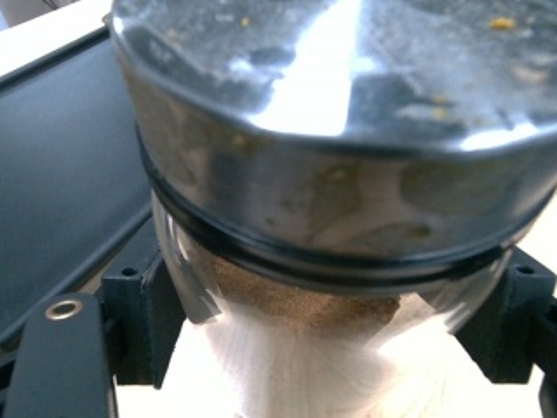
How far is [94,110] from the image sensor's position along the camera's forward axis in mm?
273

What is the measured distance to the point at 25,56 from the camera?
335mm

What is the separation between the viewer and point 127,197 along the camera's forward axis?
0.216 metres

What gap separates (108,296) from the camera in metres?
0.072

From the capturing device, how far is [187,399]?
0.156 meters

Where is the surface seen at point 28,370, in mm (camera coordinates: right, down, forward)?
(-37, 24, 54)

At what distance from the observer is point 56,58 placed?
0.319m

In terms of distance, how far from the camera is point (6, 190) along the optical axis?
21.6cm

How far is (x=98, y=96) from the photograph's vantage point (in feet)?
0.938

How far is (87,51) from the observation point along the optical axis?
0.338m

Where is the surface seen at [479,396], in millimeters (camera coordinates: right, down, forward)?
(81, 76, 154)
